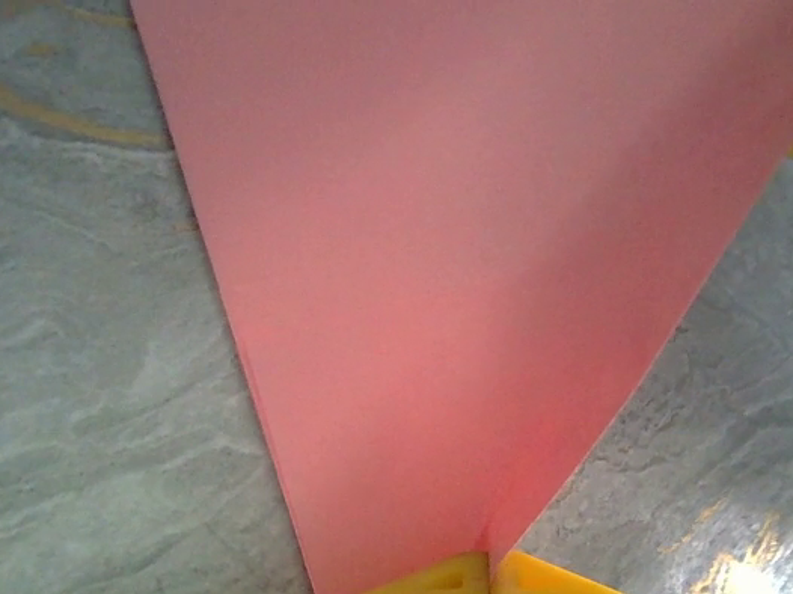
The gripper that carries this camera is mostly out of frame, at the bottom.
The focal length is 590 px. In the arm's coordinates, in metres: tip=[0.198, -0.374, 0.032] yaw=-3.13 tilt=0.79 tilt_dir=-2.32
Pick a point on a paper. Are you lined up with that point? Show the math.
Paper: at (468, 207)
Spot straight below the gripper: (434, 564)
Gap right in the image ≈ 0.005 m
Gap up in the image ≈ 0.066 m
Image right, in the arm's axes = (cos(yaw), sin(yaw)) = (cos(-3.13), sin(-3.13)) = (-1.000, -0.012)
Image up, in the arm's axes = (-sin(yaw), cos(yaw)) = (0.012, -1.000)
Move = gap right × image right + gap up × image up = 0.005 × (-1.000, -0.012) + 0.066 × (0.012, -1.000) = (-0.004, -0.066) m
Target = tip + move = (0.198, -0.374) + (-0.004, -0.066) = (0.194, -0.440) m
Length of the move = √((-0.004)² + (-0.066)²) = 0.066 m
Lined up (within 0.02 m)? 0.066 ≥ 0.02, so no
